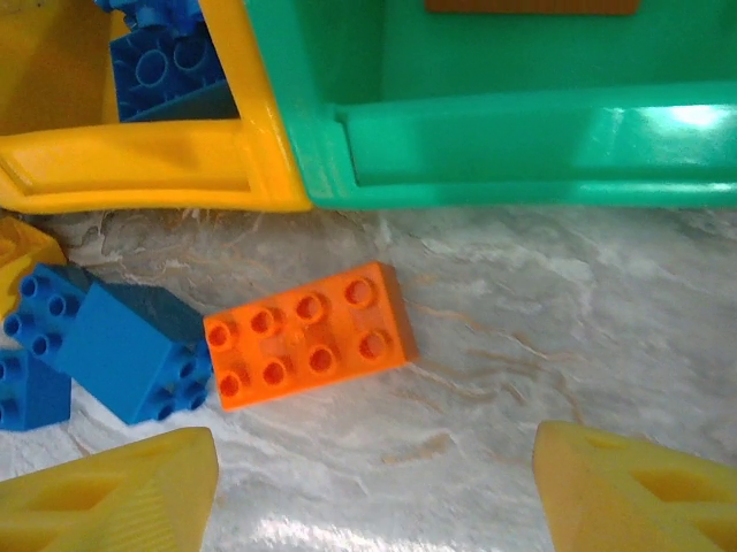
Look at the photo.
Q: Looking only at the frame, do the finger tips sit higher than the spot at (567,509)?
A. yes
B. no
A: A
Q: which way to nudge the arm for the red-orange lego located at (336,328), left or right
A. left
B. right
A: A
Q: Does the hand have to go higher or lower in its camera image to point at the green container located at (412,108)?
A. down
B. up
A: B
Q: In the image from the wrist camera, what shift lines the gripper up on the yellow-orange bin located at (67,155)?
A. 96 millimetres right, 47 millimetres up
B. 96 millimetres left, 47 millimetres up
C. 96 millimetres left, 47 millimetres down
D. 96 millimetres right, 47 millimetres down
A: B
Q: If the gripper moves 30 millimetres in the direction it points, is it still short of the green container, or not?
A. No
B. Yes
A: B
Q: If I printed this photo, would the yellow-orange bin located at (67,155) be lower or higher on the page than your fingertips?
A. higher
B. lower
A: A
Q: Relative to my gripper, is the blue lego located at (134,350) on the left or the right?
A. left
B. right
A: A
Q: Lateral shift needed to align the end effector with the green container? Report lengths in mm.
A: 9 millimetres right.
